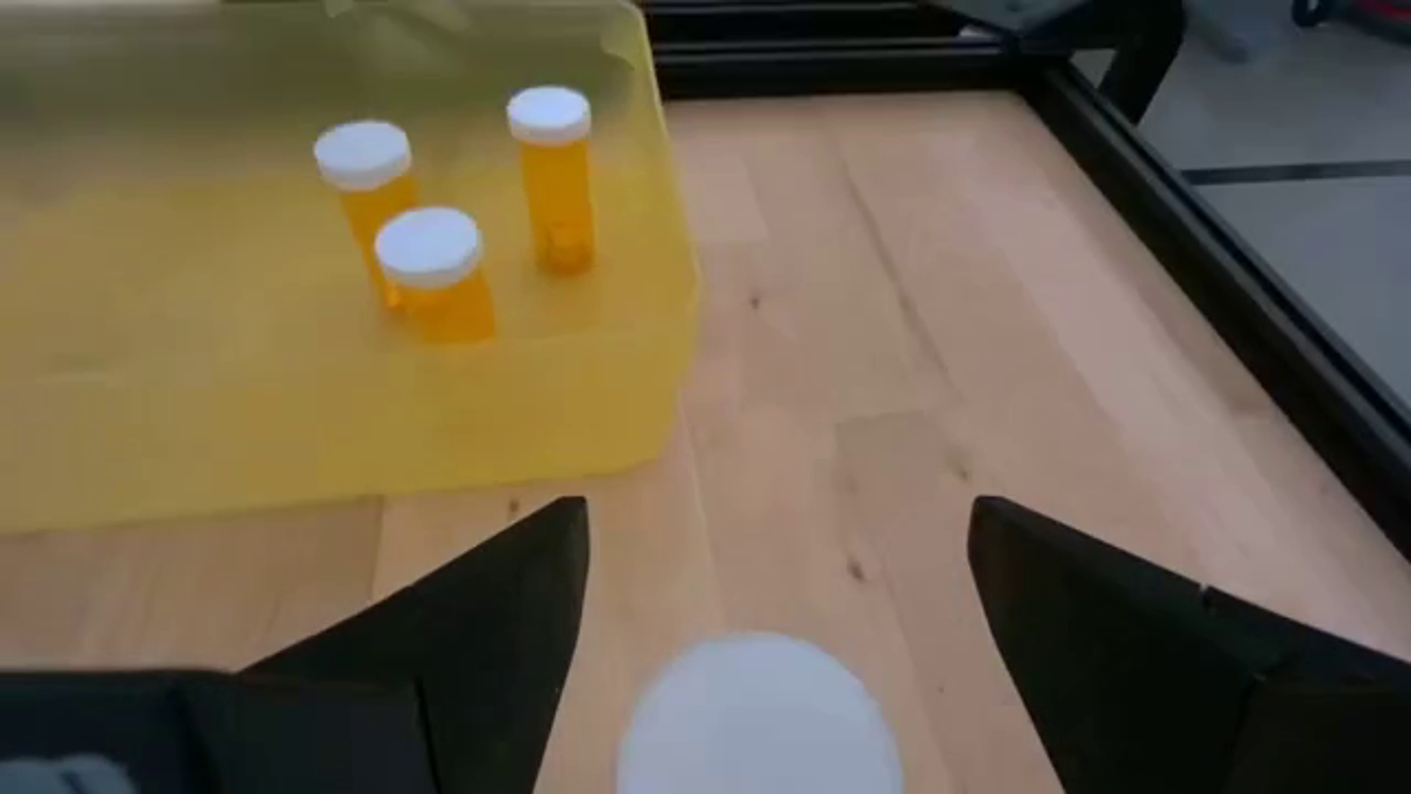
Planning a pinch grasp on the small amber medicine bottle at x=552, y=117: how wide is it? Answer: 2.2 centimetres.
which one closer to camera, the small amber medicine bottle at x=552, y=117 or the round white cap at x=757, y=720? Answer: The round white cap.
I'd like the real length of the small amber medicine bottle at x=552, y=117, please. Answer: 6.5 centimetres.
